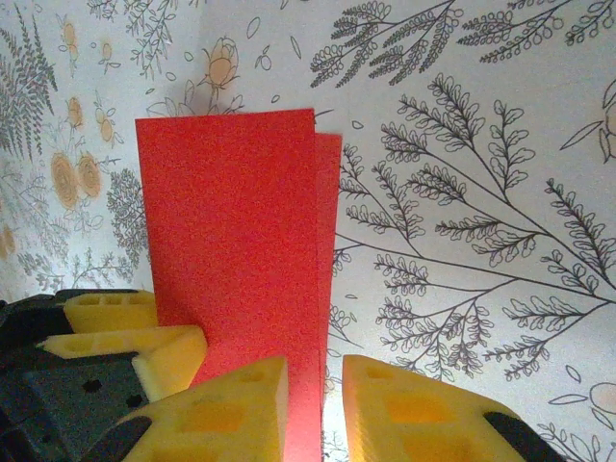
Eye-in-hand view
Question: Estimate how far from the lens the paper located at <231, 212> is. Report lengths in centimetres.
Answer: 15.4

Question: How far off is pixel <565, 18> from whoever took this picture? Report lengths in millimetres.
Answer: 85

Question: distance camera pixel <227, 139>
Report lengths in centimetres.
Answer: 14.7

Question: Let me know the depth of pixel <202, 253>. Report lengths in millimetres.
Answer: 166

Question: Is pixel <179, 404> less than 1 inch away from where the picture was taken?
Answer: Nope

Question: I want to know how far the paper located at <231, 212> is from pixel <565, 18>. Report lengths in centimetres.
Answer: 12.1

